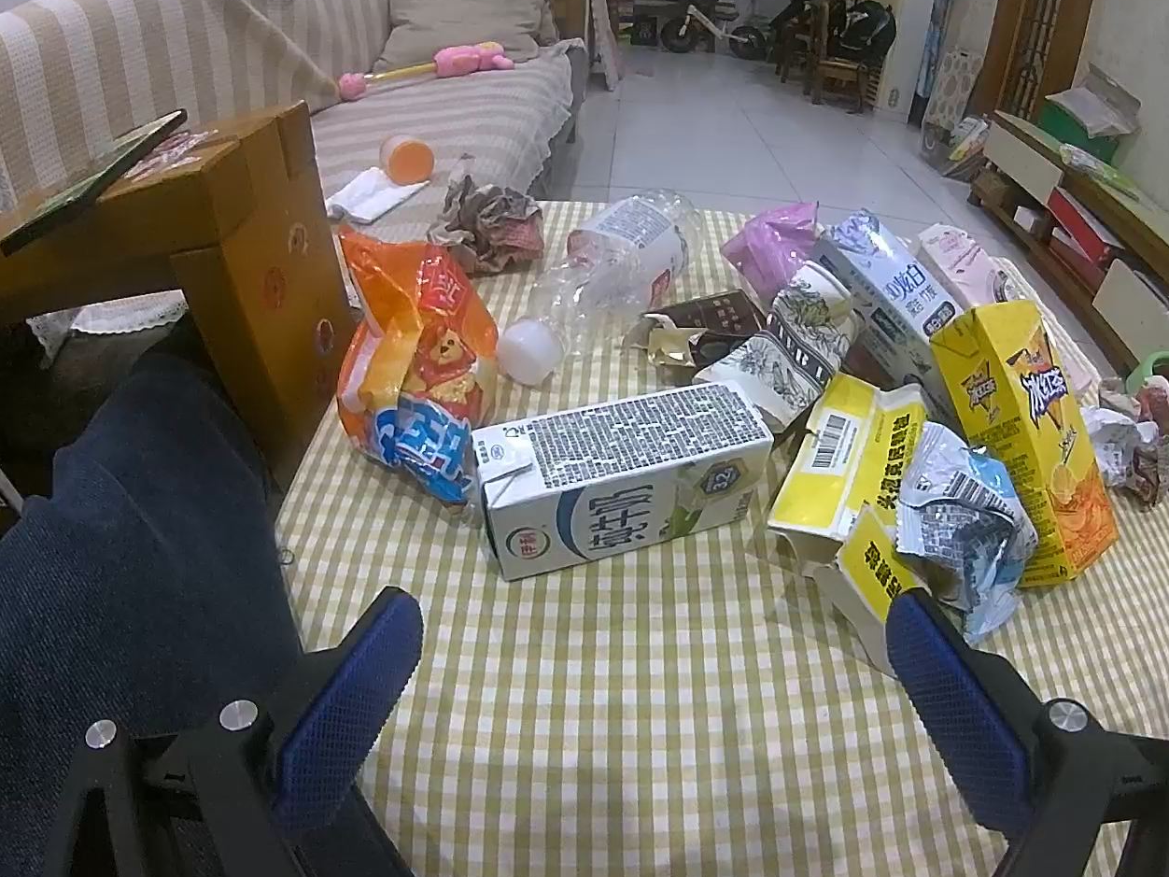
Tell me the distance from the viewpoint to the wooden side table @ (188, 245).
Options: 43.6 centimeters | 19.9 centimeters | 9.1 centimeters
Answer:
19.9 centimeters
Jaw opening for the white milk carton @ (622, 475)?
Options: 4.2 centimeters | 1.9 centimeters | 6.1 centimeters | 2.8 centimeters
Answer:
6.1 centimeters
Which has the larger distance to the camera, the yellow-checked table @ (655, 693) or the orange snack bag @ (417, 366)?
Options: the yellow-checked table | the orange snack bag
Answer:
the orange snack bag
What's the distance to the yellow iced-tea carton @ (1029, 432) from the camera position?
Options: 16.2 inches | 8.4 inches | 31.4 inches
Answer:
8.4 inches
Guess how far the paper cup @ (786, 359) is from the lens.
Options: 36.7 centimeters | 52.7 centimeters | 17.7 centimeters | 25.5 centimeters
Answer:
25.5 centimeters
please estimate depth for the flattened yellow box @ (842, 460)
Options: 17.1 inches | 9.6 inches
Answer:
9.6 inches
